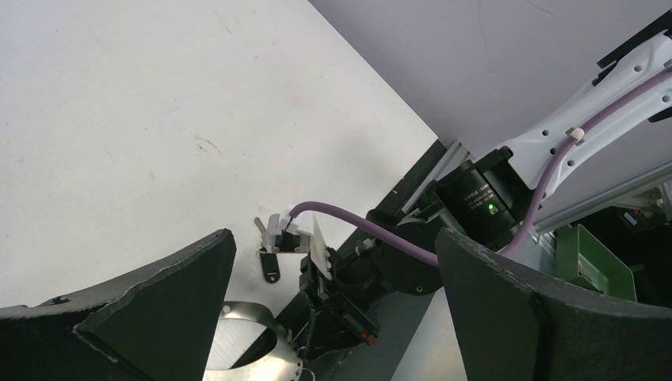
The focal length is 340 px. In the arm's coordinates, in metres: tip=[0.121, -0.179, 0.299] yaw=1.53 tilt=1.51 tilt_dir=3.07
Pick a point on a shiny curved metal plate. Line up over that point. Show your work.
Shiny curved metal plate: pixel (283, 360)
Going straight down, the gripper lands at: (198, 352)
Gap right in the picture ~ 0.093 m
Gap up in the picture ~ 0.002 m
Picture right, in the arm's axes = (cos(yaw), sin(yaw)) = (cos(1.53), sin(1.53)) = (0.041, 0.999)
Picture up, in the arm's axes = (-sin(yaw), cos(yaw)) = (-0.999, 0.041)
Move = gap right * picture right + gap up * picture up = 0.093 * (0.041, 0.999) + 0.002 * (-0.999, 0.041) = (0.002, 0.093) m
Goal = tip + move = (0.121, -0.179) + (0.002, 0.093) = (0.123, -0.086) m
Length of the move = sqrt(0.002**2 + 0.093**2) = 0.093 m
Lined up already (within 0.02 m)? 0.093 >= 0.02, so no
